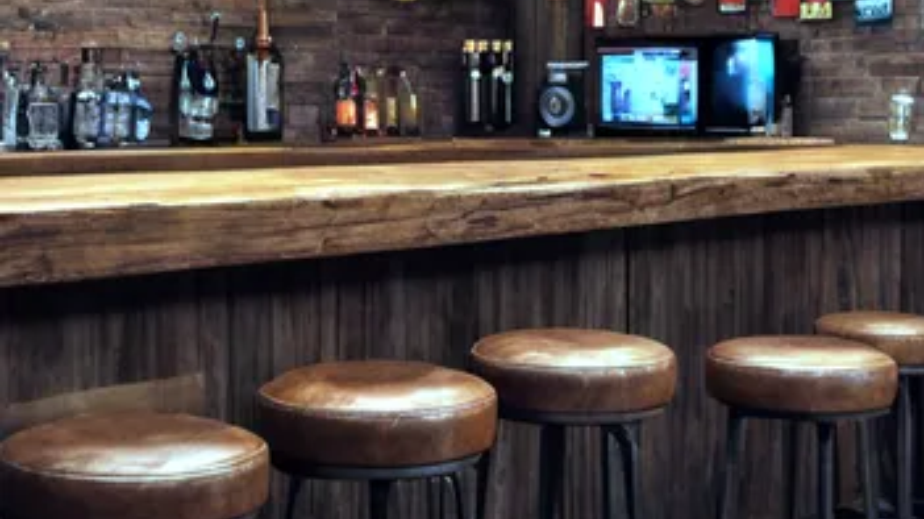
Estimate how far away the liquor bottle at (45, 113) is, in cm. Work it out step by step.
Edge pixels: (41, 65), (40, 152)
True span ≈ 27.8 cm
Span in pixels = √((41 − 40)² + (152 − 65)²) = 87 px
Focal length ≈ 1770 px
Distance = focal length × true span / span in pixels = 1770 × 27.8 / 87 = 565.6 cm
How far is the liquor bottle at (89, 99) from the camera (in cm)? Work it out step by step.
Edge pixels: (89, 48), (85, 150)
True span ≈ 33.5 cm
Span in pixels = √((89 − 85)² + (150 − 48)²) = 102 px
Distance = focal length × true span / span in pixels = 1770 × 33.5 / 102 = 581.3 cm
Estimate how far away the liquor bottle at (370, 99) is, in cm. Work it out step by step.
Edge pixels: (371, 69), (371, 136)
True span ≈ 24.9 cm
Span in pixels = 136 − 69 = 67 px
Distance = focal length × true span / span in pixels = 1770 × 24.9 / 67 = 657.8 cm
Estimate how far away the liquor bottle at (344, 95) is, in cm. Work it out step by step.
Edge pixels: (346, 61), (346, 138)
True span ≈ 28.1 cm
Span in pixels = 138 − 61 = 77 px
Distance = focal length × true span / span in pixels = 1770 × 28.1 / 77 = 645.9 cm
